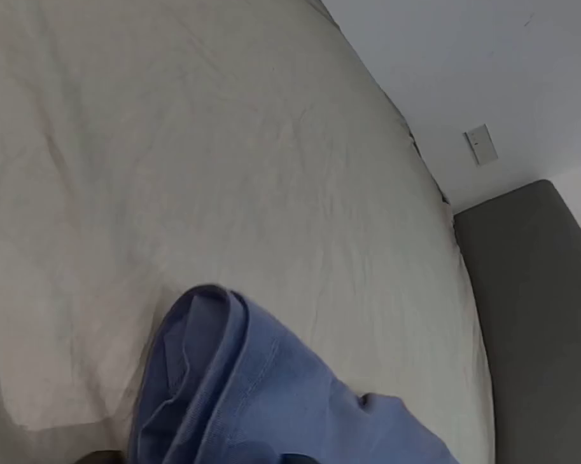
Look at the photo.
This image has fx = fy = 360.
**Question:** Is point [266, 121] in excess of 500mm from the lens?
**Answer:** No.

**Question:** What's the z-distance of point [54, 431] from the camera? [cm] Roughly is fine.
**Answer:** 8cm.

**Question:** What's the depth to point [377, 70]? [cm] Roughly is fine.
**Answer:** 124cm.

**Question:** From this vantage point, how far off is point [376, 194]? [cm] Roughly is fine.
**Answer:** 47cm.

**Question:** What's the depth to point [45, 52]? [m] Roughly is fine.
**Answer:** 0.13m.

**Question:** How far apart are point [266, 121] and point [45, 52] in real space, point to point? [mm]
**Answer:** 176mm.

